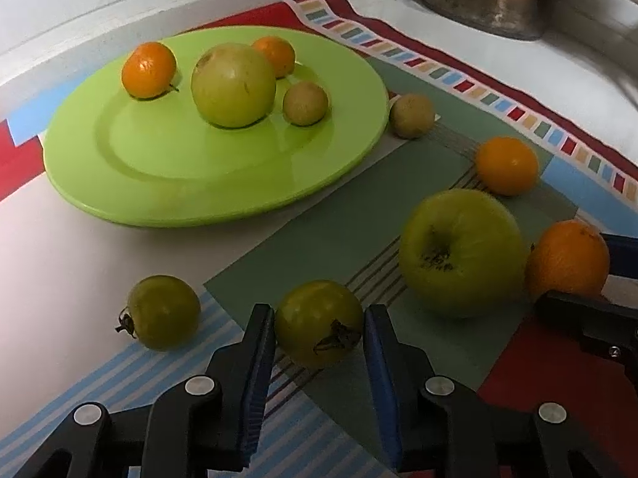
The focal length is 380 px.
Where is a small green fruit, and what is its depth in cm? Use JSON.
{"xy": [319, 323], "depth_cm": 11.0}
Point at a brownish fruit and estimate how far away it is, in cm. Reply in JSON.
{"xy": [411, 115], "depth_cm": 21.3}
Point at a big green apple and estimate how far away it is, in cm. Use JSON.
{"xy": [462, 254], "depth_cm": 12.2}
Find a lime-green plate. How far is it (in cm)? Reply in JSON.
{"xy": [175, 195], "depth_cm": 16.8}
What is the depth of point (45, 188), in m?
0.188
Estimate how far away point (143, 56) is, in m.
0.216
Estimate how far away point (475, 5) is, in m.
0.369
